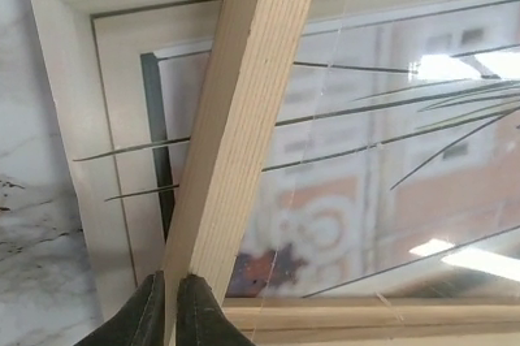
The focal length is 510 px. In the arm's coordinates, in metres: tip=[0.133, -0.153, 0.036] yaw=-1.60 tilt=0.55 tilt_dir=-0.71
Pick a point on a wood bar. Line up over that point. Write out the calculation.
Wood bar: at (252, 102)
Spot straight below the gripper: (151, 251)
Gap right in the picture ≈ 0.022 m
Gap up in the picture ≈ 0.053 m
Picture right, in the arm's axes = (cos(yaw), sin(yaw)) = (cos(-1.60), sin(-1.60)) = (-0.029, -1.000)
Picture up, in the arm's axes = (-sin(yaw), cos(yaw)) = (1.000, -0.029)
Move = gap right × picture right + gap up × picture up = 0.022 × (-0.029, -1.000) + 0.053 × (1.000, -0.029) = (0.052, -0.024) m
New position = tip + move = (0.133, -0.153) + (0.052, -0.024) = (0.185, -0.177) m
Length of the move = √(0.052² + (-0.024)²) = 0.057 m
Lined up already (within 0.02 m)? 0.057 ≥ 0.02, so no
